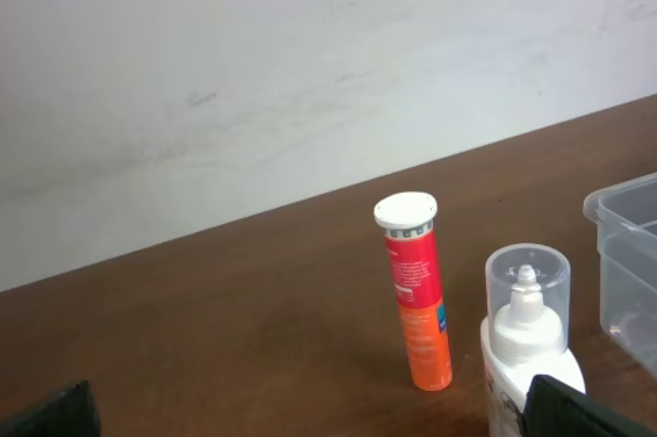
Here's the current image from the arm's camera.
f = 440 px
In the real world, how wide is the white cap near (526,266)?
3.0 centimeters
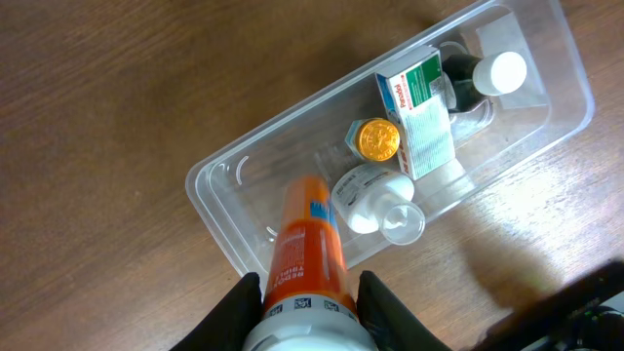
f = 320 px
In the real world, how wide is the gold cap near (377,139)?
3.9 centimeters
